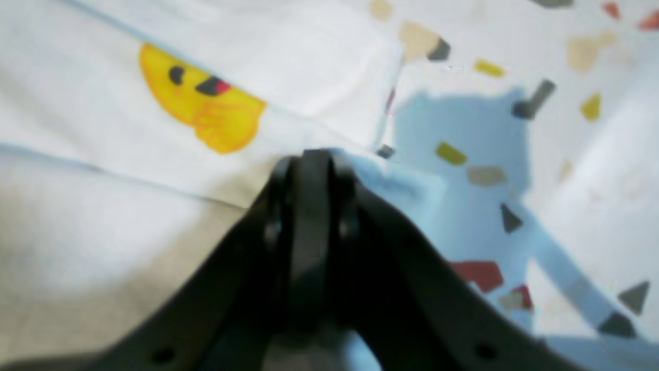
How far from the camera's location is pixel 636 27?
13.1 cm

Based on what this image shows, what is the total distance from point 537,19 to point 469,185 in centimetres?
5.9

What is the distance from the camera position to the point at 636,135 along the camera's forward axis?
0.421 ft

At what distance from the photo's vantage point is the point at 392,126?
131mm

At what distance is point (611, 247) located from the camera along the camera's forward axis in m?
0.126

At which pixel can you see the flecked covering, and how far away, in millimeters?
(626, 72), 130 millimeters

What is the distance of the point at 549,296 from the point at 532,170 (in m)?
0.039

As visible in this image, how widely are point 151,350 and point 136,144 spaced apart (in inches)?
3.34

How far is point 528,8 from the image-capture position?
0.135m

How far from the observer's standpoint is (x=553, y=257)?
4.99 inches

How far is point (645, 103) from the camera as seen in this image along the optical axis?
129 mm

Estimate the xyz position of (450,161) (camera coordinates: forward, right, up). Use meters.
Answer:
(0.133, 0.039, 0.008)

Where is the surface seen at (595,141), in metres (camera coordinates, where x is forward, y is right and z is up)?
(0.129, 0.083, 0.014)

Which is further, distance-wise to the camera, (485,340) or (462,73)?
(462,73)

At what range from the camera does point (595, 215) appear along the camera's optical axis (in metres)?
0.128

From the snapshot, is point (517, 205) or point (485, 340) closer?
point (485, 340)

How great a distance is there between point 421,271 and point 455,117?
7.5 cm
